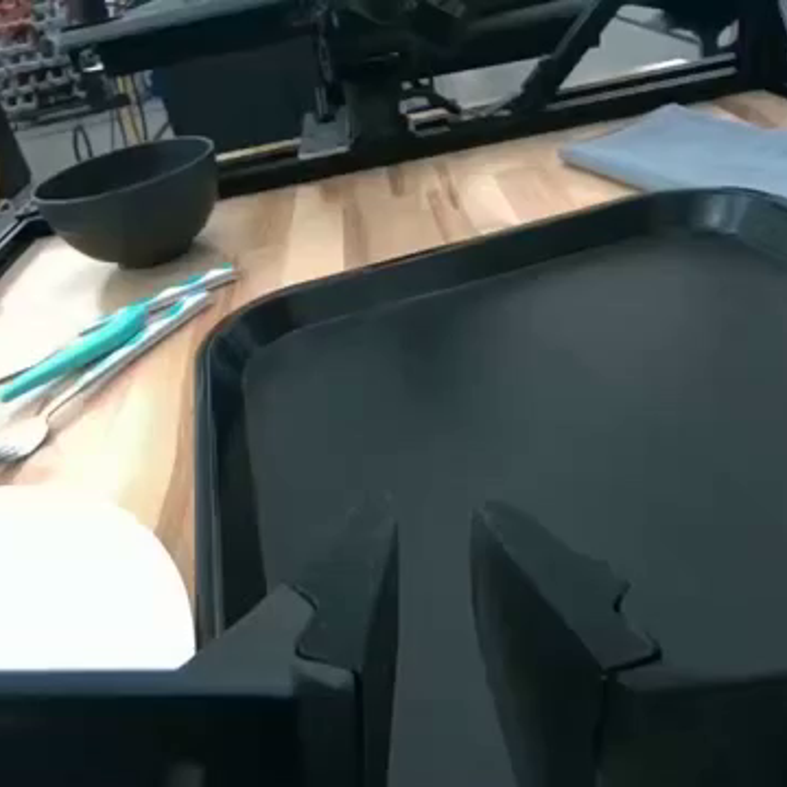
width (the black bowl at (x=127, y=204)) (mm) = 132
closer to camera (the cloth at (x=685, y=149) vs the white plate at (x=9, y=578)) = white plate
